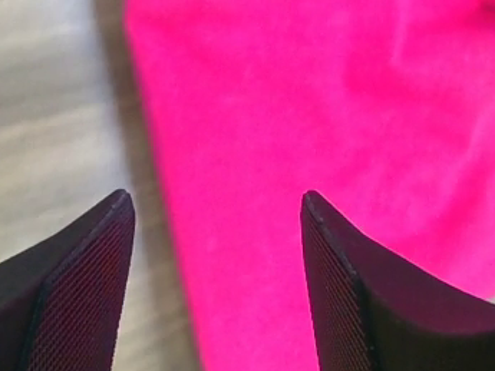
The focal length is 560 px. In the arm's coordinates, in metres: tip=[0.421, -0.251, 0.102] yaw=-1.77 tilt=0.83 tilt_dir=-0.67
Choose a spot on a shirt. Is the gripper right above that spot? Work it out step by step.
Shirt: pixel (349, 42)
Going straight down, the gripper lands at: (128, 151)
Offset right in the image ≈ 0.093 m
Offset up in the image ≈ 0.042 m
Image right, in the arm's axes = (cos(yaw), sin(yaw)) = (cos(-1.77), sin(-1.77)) = (-0.198, -0.980)
Image up, in the arm's axes = (-sin(yaw), cos(yaw)) = (0.980, -0.198)
Move = offset right × image right + offset up × image up = 0.093 × (-0.198, -0.980) + 0.042 × (0.980, -0.198) = (0.023, -0.099) m
New position = tip + move = (0.421, -0.251) + (0.023, -0.099) = (0.444, -0.350) m
Length of the move = √(0.023² + (-0.099)²) = 0.102 m
Lined up (within 0.02 m)? 0.102 ≥ 0.02, so no
